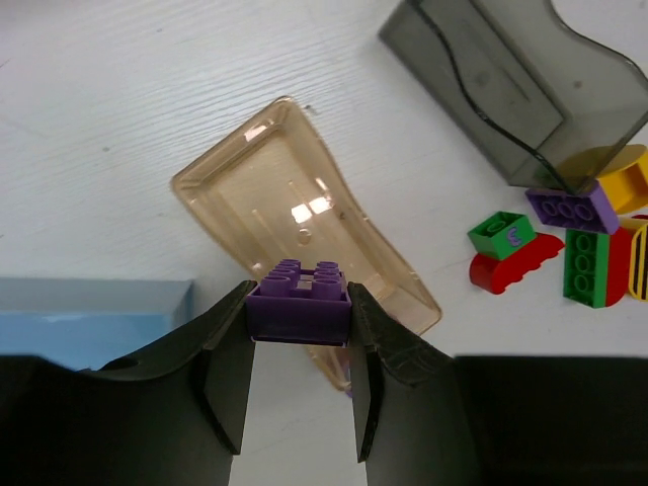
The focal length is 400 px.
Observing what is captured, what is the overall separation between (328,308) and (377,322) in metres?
0.024

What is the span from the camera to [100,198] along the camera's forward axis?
0.868 ft

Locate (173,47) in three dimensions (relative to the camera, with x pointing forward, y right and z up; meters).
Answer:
(0.256, -0.093, 0.129)

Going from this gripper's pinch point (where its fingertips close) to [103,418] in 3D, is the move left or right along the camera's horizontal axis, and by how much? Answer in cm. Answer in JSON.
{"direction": "left", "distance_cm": 2.1}

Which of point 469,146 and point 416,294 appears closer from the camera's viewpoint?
point 416,294

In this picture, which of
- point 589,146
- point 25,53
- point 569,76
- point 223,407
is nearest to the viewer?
point 223,407

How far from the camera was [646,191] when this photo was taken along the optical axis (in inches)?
10.16

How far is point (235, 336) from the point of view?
10.7 cm

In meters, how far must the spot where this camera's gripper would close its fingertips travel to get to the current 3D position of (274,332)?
0.028

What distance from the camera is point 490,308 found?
32.0 centimetres

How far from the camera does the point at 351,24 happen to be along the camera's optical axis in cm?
26.9

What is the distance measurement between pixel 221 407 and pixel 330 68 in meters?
0.243

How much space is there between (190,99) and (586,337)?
369 mm

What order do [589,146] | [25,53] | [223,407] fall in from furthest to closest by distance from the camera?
[589,146] > [25,53] > [223,407]

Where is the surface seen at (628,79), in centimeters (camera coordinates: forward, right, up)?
(25.7, 20.4, 10.9)

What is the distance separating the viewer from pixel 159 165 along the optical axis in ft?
0.874

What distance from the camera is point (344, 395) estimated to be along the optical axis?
12.37 inches

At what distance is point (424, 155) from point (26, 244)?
28.2cm

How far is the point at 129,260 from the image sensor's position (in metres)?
0.274

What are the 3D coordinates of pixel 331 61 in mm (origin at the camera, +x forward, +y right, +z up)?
(271, 10, 127)

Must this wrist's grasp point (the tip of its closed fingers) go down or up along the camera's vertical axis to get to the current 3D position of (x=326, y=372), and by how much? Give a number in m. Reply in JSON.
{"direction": "down", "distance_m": 0.059}

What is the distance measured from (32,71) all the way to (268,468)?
0.326 metres

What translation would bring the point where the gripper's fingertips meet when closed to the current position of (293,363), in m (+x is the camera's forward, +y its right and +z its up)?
(0.154, -0.012, -0.073)

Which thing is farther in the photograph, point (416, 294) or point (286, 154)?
point (286, 154)

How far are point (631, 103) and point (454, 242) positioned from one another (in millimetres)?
143

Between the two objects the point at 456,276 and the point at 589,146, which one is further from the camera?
the point at 456,276

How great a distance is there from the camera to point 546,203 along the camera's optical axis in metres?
0.299
